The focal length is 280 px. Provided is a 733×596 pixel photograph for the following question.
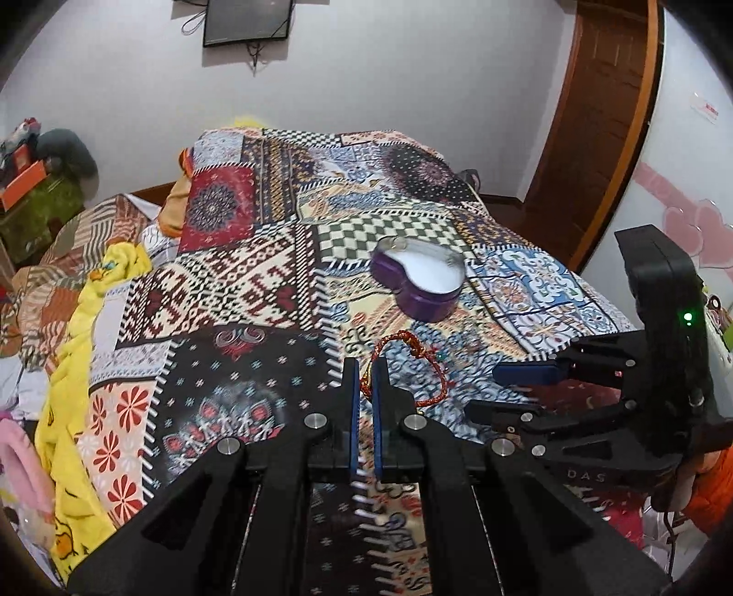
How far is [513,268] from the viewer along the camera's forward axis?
0.353m

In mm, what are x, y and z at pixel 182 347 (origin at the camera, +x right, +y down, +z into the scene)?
(-157, 44, 199)

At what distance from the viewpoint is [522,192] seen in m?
1.964

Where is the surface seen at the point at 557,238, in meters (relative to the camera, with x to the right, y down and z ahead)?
(1.378, -0.414, 1.679)

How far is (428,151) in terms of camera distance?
80.4 centimetres

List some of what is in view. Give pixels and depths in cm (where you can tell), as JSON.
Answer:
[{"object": "wooden door", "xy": [600, 115]}, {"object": "yellow cloth", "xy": [88, 319]}, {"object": "purple heart-shaped tin", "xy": [419, 282], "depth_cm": 26.0}, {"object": "red braided cord bracelet", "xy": [408, 362]}, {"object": "patchwork bedspread", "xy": [275, 275], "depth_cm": 28.4}]

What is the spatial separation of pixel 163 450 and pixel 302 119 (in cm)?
147.3

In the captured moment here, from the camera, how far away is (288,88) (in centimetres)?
105.4

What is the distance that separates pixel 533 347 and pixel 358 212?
0.295 metres

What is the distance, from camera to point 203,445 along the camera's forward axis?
5.58 inches

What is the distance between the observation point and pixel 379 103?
4.111ft

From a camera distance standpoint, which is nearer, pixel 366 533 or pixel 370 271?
pixel 366 533

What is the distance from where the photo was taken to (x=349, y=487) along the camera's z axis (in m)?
0.145

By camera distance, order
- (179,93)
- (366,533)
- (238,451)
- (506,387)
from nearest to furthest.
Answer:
(238,451) → (366,533) → (506,387) → (179,93)

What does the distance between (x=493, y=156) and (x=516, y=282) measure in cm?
182.4

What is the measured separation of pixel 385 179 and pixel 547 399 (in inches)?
24.86

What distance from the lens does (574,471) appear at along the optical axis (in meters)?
0.081
